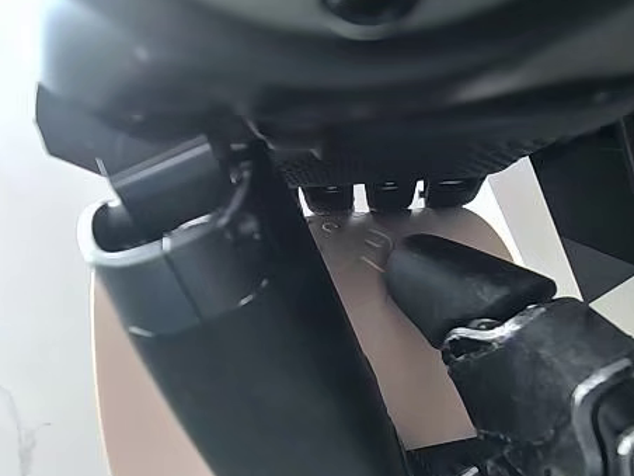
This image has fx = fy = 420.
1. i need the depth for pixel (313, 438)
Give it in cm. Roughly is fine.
About 7 cm.
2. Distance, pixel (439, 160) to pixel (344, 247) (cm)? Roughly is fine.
approx 5 cm
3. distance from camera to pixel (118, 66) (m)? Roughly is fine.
I'd say 0.05 m.
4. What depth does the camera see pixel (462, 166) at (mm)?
Looks like 77 mm.
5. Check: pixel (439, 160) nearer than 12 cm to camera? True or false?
true
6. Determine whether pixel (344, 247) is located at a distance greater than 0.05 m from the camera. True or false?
true
